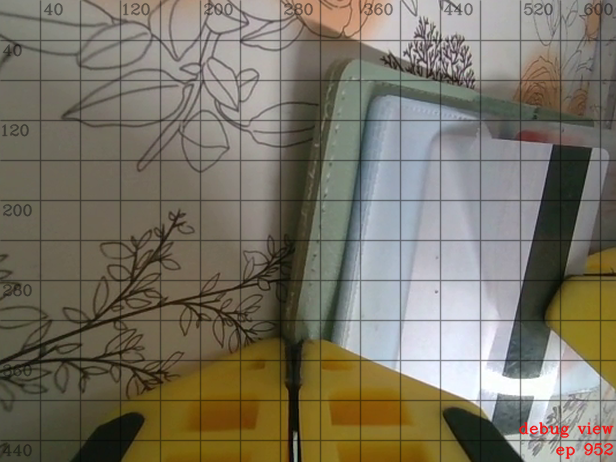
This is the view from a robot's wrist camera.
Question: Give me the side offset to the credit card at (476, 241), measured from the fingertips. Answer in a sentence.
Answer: Relative to the jaws, the side-to-side position of the credit card at (476, 241) is 5 centimeters right.

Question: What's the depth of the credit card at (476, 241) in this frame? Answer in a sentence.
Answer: The credit card at (476, 241) lies at roughly 11 centimeters from the camera.

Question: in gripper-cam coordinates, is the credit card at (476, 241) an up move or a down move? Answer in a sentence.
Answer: As shown by the wrist cam, the gripper reaches the credit card at (476, 241) in aim by moving up.

